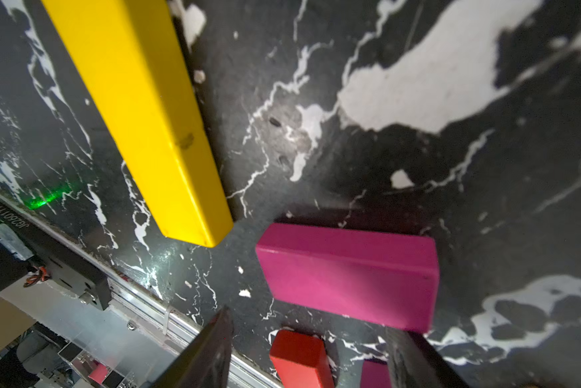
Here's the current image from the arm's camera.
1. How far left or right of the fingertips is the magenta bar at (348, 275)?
The lateral offset of the magenta bar at (348, 275) from the gripper fingertips is 0.012 m right.
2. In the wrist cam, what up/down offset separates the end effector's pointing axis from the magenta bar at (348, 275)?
To line the gripper up with the magenta bar at (348, 275) in its own frame, it must move 0.032 m up.
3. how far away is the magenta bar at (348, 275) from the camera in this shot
From the look of it, the magenta bar at (348, 275) is 0.073 m from the camera.
